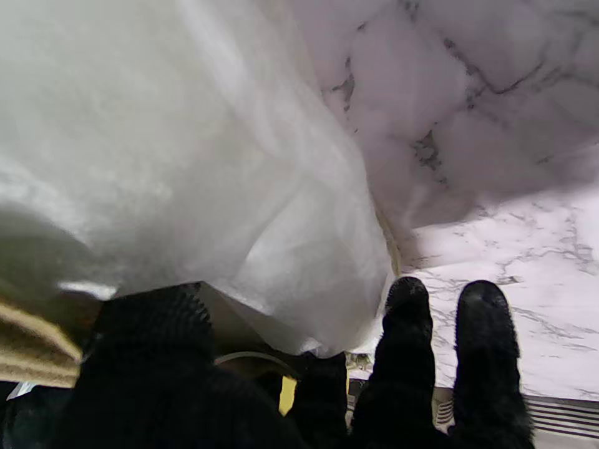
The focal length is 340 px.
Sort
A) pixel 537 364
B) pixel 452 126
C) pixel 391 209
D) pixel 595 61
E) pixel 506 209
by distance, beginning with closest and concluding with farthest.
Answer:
pixel 595 61 → pixel 452 126 → pixel 506 209 → pixel 391 209 → pixel 537 364

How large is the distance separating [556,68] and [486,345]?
0.08 meters

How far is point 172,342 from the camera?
2.64 inches

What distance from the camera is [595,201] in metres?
0.13

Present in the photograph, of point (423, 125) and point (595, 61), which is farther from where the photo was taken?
point (423, 125)

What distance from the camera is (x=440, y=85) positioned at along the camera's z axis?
0.11 meters

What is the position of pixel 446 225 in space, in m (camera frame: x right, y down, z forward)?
(0.072, 0.001, 0.166)

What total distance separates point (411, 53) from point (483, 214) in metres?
0.08

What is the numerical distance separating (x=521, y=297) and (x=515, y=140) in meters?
0.13

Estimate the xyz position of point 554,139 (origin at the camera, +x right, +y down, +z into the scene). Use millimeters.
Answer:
(86, -29, 113)

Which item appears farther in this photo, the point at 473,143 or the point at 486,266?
the point at 486,266

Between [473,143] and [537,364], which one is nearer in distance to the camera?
[473,143]

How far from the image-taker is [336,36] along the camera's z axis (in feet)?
0.35

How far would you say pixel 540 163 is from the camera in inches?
4.83

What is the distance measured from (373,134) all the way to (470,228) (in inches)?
2.86

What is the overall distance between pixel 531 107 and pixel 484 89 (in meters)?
0.02

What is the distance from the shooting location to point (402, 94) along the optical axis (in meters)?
0.12

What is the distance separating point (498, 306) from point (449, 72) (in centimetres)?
7.3

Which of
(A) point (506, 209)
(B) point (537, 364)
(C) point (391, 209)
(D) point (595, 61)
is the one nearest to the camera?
(D) point (595, 61)

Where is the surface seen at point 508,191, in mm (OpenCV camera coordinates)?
(85, -13, 137)

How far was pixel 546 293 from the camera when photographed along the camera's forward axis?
19.2cm

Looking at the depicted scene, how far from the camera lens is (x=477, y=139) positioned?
0.12 metres

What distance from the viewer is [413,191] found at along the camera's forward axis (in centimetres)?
15.3
